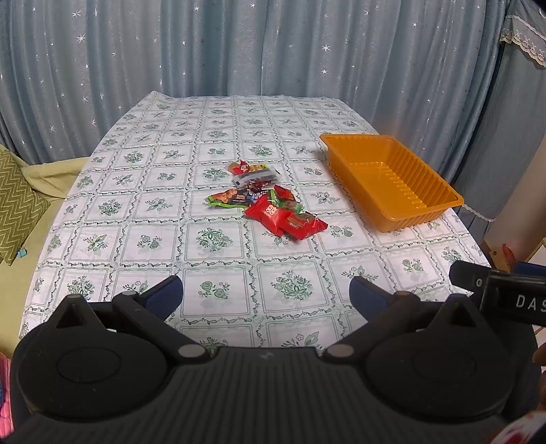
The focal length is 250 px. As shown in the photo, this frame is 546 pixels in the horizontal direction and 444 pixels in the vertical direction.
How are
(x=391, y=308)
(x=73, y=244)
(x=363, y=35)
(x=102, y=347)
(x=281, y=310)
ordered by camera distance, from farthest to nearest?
(x=363, y=35) → (x=73, y=244) → (x=281, y=310) → (x=391, y=308) → (x=102, y=347)

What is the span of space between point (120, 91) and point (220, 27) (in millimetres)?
474

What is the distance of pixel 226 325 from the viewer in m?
0.285

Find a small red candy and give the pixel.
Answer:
(284, 193)

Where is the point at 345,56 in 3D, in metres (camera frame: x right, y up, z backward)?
(0.322, 0.647, -0.851)

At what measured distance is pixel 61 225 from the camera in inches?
14.53

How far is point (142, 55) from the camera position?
29.58 inches

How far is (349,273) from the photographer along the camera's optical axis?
0.349m

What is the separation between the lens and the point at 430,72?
3.135ft

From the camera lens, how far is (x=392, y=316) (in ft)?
0.249

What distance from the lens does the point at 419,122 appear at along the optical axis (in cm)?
118.0

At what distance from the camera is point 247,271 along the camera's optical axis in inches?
13.63

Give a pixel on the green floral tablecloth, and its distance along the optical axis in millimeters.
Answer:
(211, 239), 382 millimeters

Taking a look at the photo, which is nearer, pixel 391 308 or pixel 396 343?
pixel 396 343

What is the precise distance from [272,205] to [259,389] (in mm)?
360

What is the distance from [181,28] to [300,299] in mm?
966

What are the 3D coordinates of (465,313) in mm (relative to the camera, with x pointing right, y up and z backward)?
(72, -35, -66)

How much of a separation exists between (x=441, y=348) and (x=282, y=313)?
0.872ft

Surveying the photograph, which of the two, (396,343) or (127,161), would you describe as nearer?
(396,343)

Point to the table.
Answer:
[137,235]

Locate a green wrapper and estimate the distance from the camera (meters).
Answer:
(224,199), 0.426 meters
